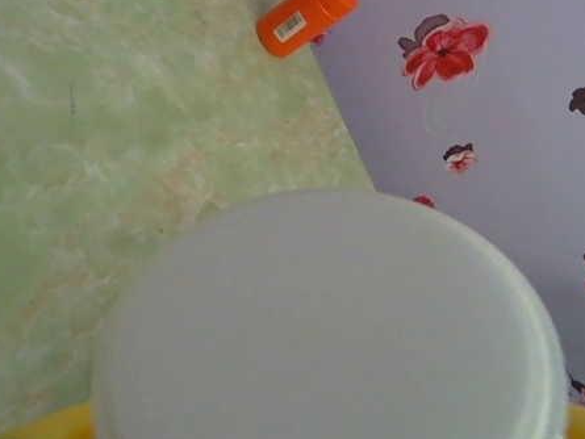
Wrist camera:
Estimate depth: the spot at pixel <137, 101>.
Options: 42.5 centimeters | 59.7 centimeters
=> 42.5 centimeters
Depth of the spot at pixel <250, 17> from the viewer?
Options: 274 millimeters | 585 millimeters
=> 585 millimeters
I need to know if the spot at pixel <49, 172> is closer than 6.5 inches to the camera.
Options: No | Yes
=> No
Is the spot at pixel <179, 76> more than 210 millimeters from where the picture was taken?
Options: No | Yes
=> Yes
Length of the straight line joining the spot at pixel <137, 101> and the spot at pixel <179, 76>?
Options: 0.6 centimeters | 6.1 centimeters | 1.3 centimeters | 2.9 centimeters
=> 6.1 centimeters
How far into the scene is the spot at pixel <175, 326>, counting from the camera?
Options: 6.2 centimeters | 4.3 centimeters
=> 6.2 centimeters
